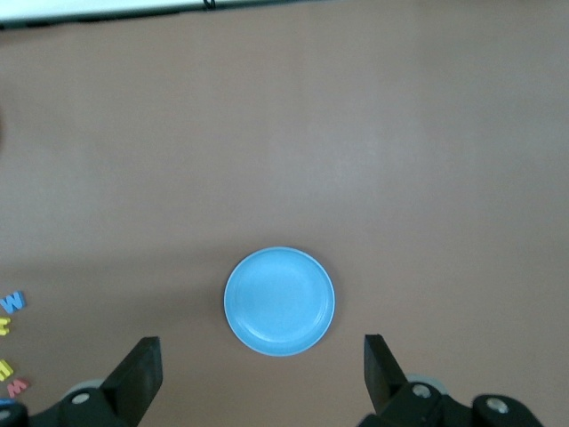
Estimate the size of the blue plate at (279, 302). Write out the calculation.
Physical size ≈ 19.7 cm
Edges: (224, 301), (334, 301)
Apparent size = 334 − 224 = 110 px
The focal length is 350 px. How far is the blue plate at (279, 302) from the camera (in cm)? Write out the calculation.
Depth = focal length × physical size ÷ apparent size = 350 × 19.7 ÷ 110 = 62.7 cm
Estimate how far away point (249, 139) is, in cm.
62.3
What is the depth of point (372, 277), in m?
0.631
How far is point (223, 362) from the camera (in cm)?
64.1
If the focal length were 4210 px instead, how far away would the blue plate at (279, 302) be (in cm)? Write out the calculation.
Depth = focal length × physical size ÷ apparent size = 4210 × 19.7 ÷ 110 = 754.0 cm
